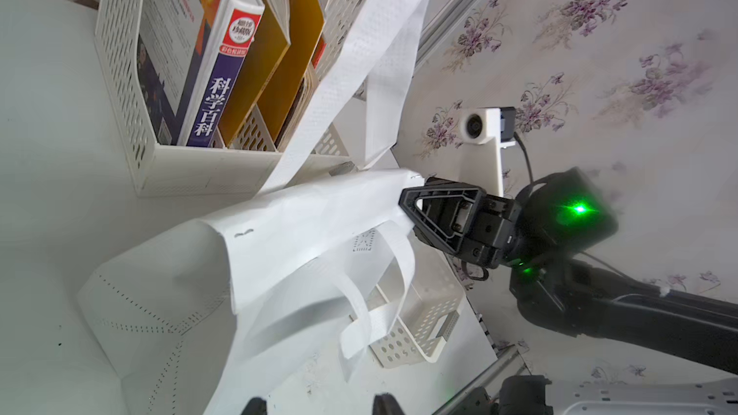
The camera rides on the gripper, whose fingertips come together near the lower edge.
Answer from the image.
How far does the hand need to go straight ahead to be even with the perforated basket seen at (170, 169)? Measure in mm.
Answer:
307mm.
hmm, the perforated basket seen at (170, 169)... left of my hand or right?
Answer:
Left.
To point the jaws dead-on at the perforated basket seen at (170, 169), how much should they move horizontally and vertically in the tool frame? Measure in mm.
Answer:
177mm left, 32mm down.
